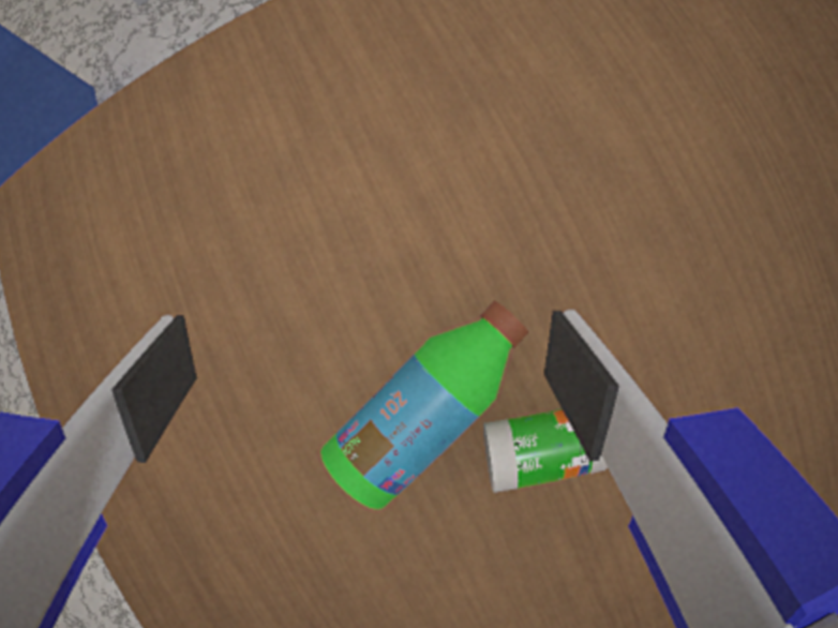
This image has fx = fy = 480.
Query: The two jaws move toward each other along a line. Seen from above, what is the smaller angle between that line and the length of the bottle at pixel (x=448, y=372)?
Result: 45°
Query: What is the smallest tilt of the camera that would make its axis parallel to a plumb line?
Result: 3°
